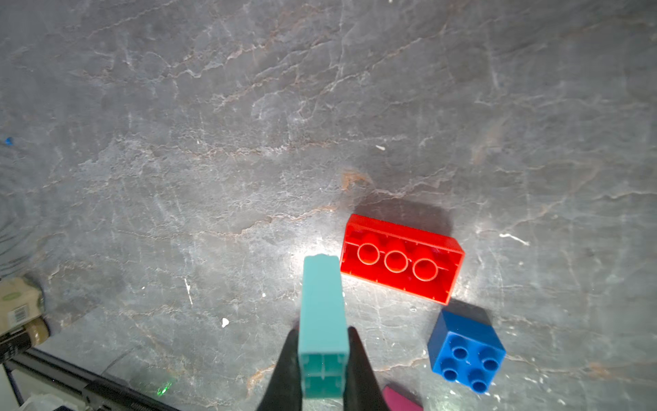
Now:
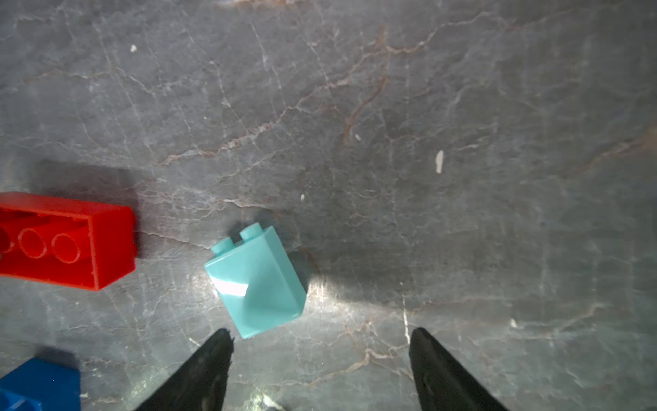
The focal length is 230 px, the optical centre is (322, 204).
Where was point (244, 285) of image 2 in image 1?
out of view
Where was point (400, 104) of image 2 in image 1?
out of view
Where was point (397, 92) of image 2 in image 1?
out of view
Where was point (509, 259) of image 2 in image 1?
out of view
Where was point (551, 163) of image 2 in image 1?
out of view
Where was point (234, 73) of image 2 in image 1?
out of view
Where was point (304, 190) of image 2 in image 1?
out of view
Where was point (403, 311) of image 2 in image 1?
out of view
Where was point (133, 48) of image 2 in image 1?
out of view
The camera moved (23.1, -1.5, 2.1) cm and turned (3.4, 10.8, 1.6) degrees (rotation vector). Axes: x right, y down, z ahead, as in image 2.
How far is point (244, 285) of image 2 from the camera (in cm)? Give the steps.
Match in image 1: out of view, so can't triangulate
Estimated depth ≈ 10.2 cm
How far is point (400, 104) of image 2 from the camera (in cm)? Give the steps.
Match in image 1: out of view, so can't triangulate
Estimated depth ≈ 9.7 cm
